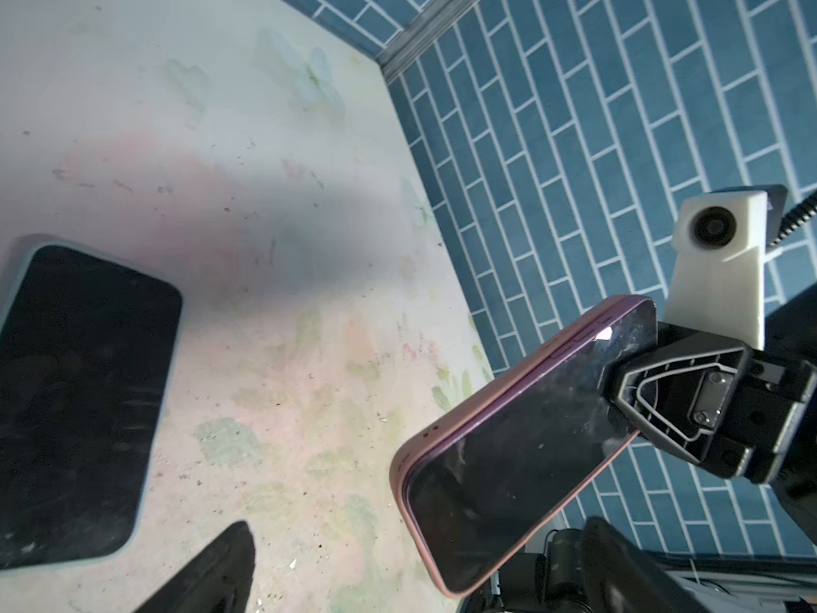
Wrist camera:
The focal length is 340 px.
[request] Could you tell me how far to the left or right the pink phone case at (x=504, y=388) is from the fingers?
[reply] Right: 0.035 m.
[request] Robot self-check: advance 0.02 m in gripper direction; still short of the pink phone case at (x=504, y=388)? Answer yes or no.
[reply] Yes.
